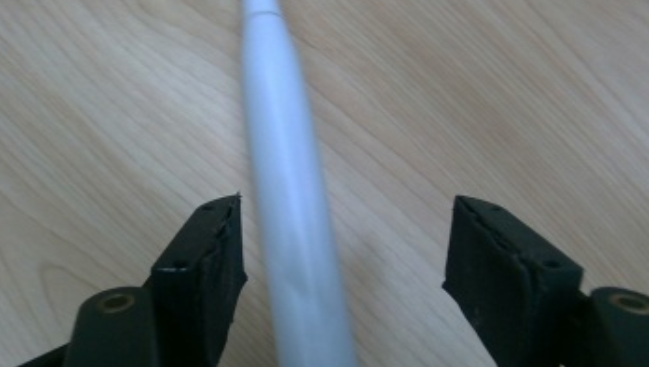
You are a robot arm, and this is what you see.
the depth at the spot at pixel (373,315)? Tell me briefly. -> The z-distance from the camera to the spot at pixel (373,315) is 0.147 m.
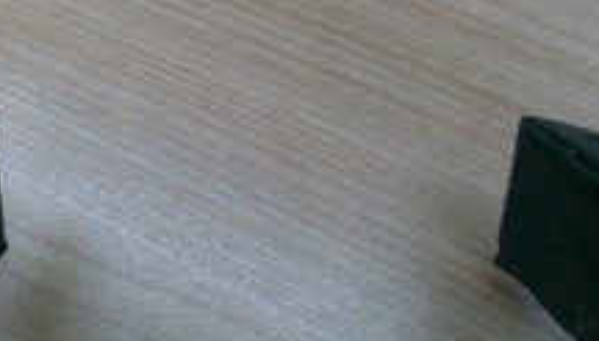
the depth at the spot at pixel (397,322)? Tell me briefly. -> The z-distance from the camera to the spot at pixel (397,322) is 0.109 m.
